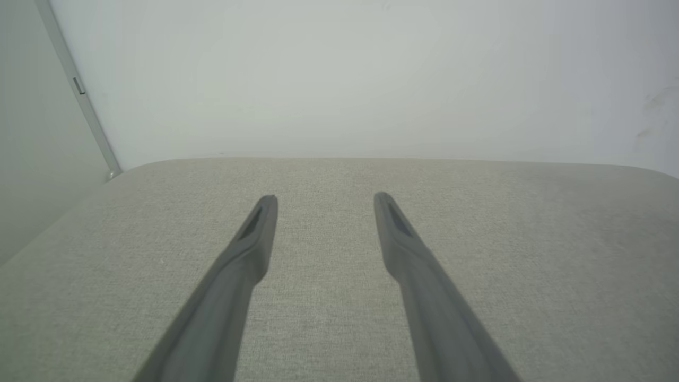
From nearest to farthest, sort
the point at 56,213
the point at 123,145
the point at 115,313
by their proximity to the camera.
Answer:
1. the point at 115,313
2. the point at 56,213
3. the point at 123,145

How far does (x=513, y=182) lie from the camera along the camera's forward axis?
1.323ft

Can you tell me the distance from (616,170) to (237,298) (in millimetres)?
700

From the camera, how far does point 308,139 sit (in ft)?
2.09

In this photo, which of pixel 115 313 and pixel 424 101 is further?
pixel 424 101

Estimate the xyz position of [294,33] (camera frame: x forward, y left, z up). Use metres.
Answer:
(0.521, 0.089, 0.301)

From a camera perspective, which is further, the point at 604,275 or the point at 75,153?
the point at 75,153

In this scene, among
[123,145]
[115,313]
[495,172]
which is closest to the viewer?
[115,313]

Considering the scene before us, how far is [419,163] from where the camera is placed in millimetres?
462

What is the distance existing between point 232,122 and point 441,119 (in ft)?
1.62

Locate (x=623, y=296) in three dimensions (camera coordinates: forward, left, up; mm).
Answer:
(230, -271, -109)

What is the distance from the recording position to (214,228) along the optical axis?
298 mm

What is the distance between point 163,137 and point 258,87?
0.28 m

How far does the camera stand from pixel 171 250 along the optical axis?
0.887ft

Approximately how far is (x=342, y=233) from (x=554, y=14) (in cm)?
62.9

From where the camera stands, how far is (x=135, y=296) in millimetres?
225

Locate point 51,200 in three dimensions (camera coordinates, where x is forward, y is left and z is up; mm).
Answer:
(494, 577, -37)

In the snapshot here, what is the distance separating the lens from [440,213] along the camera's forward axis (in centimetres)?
32.9

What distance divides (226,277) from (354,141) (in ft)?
1.93

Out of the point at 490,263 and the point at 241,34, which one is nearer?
the point at 490,263

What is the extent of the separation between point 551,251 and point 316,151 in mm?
498

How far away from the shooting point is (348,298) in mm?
228

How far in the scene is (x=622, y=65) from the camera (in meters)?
0.55
